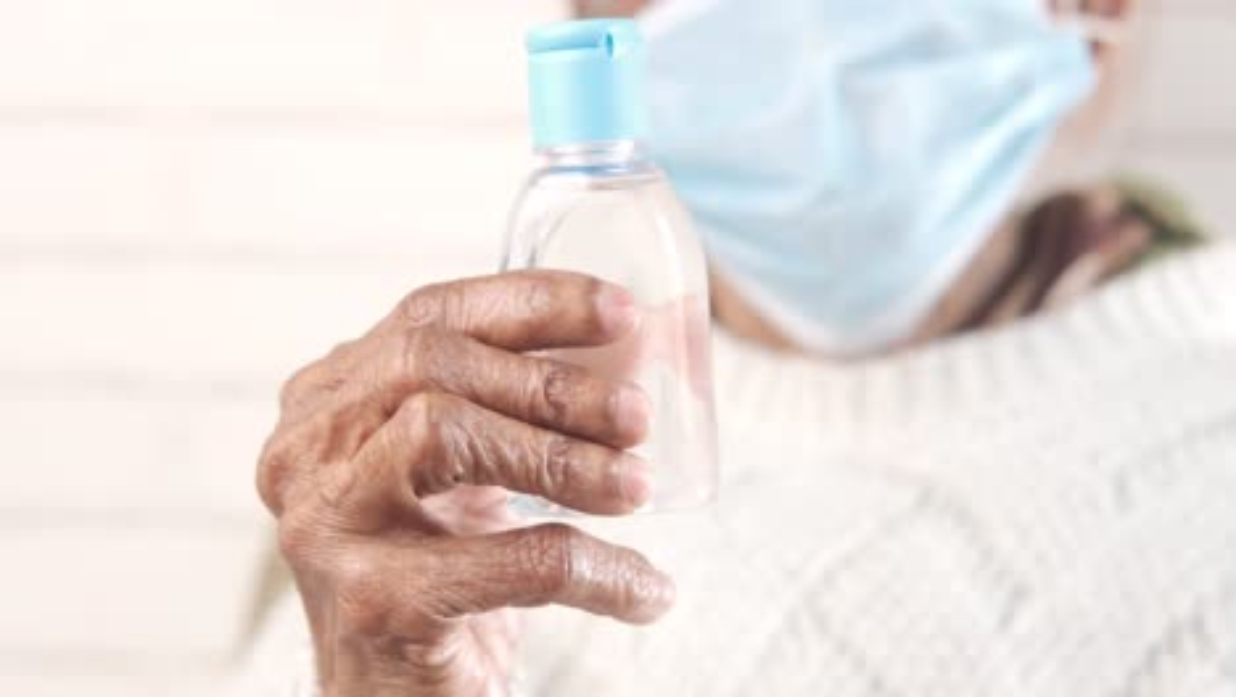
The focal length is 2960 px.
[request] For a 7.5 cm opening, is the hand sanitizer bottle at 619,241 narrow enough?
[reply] Yes
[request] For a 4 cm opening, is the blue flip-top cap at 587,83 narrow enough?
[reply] Yes
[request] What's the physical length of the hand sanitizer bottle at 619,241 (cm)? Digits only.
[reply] 11
